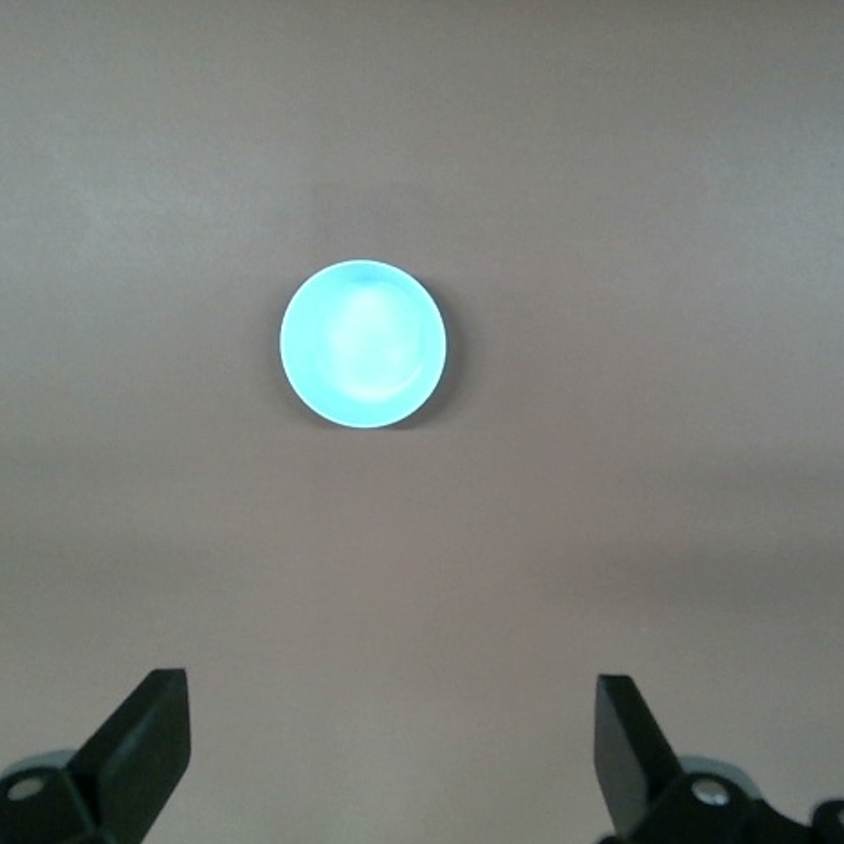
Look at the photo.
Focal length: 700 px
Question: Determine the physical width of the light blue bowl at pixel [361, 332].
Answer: about 12.0 centimetres

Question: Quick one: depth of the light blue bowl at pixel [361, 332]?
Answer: about 53.9 centimetres

